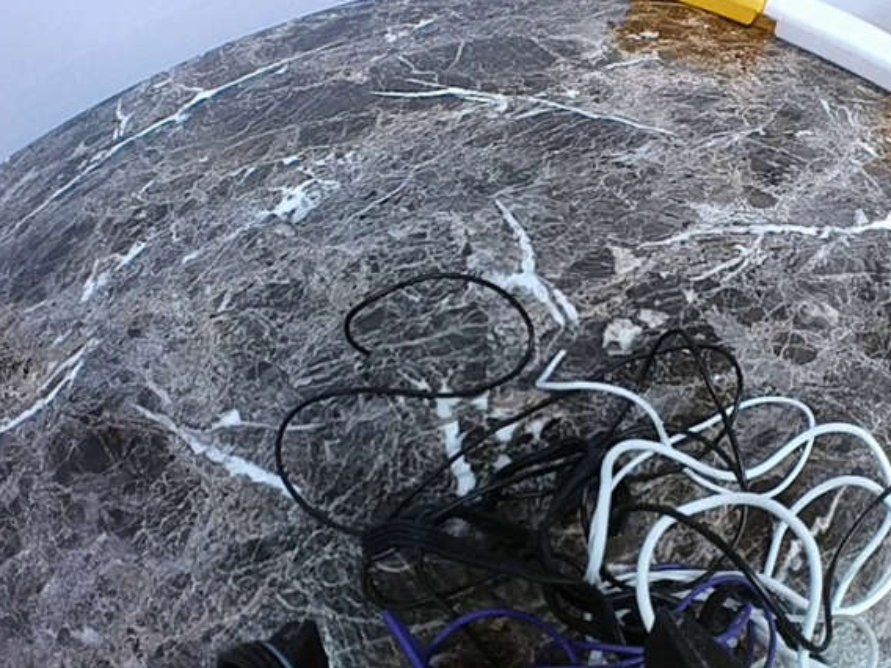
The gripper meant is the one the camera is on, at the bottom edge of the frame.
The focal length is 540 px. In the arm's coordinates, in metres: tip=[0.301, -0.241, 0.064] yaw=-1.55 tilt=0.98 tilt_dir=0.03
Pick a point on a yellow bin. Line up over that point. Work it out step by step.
Yellow bin: pixel (736, 7)
Spot straight below the gripper: (492, 653)
Error right in the image ≈ 0.195 m
Error up in the image ≈ 0.378 m
Image right, in the arm's axes = (cos(yaw), sin(yaw)) = (cos(-1.55), sin(-1.55)) = (0.021, -1.000)
Image up, in the arm's axes = (-sin(yaw), cos(yaw)) = (1.000, 0.021)
Move = error right · image right + error up · image up = 0.195 · (0.021, -1.000) + 0.378 · (1.000, 0.021) = (0.382, -0.187) m
Target = tip + move = (0.301, -0.241) + (0.382, -0.187) = (0.683, -0.428) m
Distance to move = √(0.382² + (-0.187)²) = 0.425 m
Already lined up (within 0.02 m)? 0.425 ≥ 0.02, so no
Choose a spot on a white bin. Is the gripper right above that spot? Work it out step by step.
White bin: pixel (876, 30)
Spot straight below the gripper: (492, 653)
Error right in the image ≈ 0.277 m
Error up in the image ≈ 0.316 m
Image right, in the arm's axes = (cos(yaw), sin(yaw)) = (cos(-1.55), sin(-1.55)) = (0.021, -1.000)
Image up, in the arm's axes = (-sin(yaw), cos(yaw)) = (1.000, 0.021)
Move = error right · image right + error up · image up = 0.277 · (0.021, -1.000) + 0.316 · (1.000, 0.021) = (0.322, -0.270) m
Target = tip + move = (0.301, -0.241) + (0.322, -0.270) = (0.623, -0.511) m
Distance to move = √(0.322² + (-0.270)²) = 0.420 m
Lined up (within 0.02 m)? 0.420 ≥ 0.02, so no
